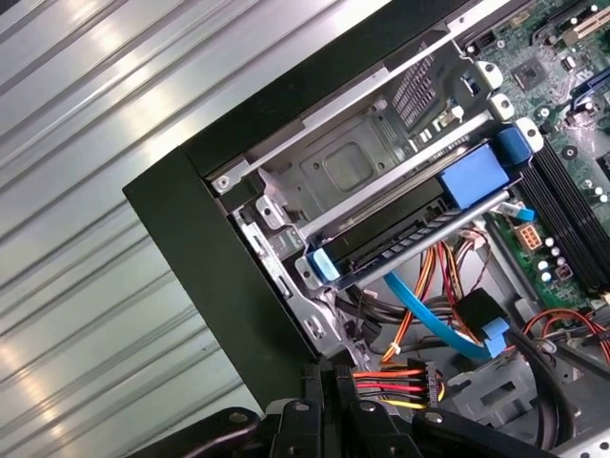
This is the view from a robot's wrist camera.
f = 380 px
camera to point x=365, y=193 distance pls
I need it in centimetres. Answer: 18.4 cm
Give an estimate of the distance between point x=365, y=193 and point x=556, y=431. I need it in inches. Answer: 7.0 in
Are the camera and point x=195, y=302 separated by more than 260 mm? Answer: no
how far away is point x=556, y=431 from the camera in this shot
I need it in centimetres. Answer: 21.4 cm
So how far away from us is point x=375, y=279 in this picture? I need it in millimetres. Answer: 193 mm
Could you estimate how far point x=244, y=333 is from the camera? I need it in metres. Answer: 0.173 m
